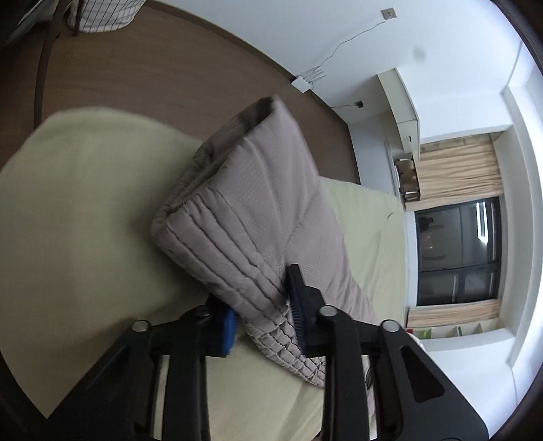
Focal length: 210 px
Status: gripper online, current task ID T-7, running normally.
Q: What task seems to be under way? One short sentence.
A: The gripper seems to be picking up or handling a piece of cloth.
Q: how far away is the point at x=257, y=189 from the camera in this shot
Round it. Write numbers in words.
A: Nine centimetres.
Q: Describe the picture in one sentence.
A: A tilted indoor view shows black gripper jaws at a bunched greyish cloth on a pale, cream-coloured surface, with a brown floor, white walls and a window beyond.
Q: Tell me the distance from the viewpoint to point x=289, y=363. Round it. Write numbers in words.
A: Fourteen centimetres.
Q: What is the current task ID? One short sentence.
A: The current task ID is T-7.
Q: Find the distance between point x=425, y=296 and the camera. Round it. Write numbers in words.
A: Two hundred forty-five centimetres.
Q: In terms of distance from the camera, by what margin does point x=353, y=83 exceed point x=360, y=51? Round it. Write numbers in words.
A: Thirty-nine centimetres.
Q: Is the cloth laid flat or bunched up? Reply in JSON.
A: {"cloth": "bunched up"}
